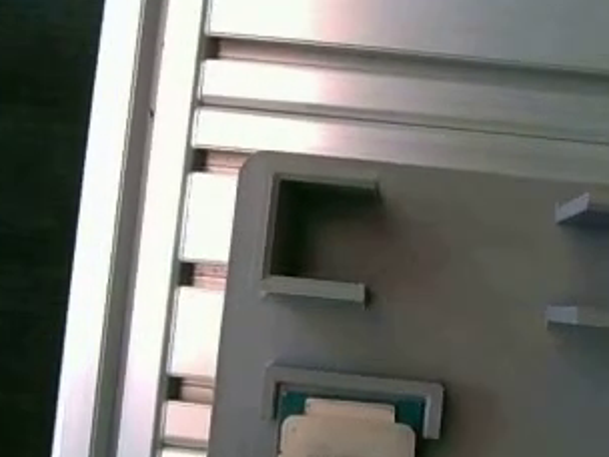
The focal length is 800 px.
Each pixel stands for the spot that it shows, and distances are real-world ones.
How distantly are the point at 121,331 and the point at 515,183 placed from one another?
0.147 meters

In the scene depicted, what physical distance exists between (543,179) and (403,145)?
0.049 m

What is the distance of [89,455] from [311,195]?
0.392ft

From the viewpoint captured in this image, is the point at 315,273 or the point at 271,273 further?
the point at 315,273

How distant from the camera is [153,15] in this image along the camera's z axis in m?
0.289

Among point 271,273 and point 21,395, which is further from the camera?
point 21,395

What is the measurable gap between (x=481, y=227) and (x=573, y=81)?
0.062m

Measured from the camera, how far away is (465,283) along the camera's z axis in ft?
0.865

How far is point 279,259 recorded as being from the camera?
0.796 feet

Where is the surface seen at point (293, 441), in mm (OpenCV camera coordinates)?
(-3, 67, 249)

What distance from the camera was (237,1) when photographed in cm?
28.5

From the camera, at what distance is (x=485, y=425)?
259 millimetres

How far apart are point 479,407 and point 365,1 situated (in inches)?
5.73

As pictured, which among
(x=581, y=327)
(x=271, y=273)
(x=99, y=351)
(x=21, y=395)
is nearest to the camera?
(x=271, y=273)

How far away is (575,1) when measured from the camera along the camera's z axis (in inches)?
10.76

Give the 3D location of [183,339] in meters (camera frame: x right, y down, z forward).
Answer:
(-0.042, 0.039, 0.277)

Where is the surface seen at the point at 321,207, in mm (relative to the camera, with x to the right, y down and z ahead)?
(6, -7, 270)

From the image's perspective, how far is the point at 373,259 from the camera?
0.268 m

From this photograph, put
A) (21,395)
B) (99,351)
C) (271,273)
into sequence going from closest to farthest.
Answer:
(271,273)
(99,351)
(21,395)

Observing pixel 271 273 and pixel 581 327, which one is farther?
pixel 581 327

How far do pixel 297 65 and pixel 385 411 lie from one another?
12.3cm

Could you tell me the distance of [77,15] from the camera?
1.176 m

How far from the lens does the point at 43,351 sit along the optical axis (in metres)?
1.135
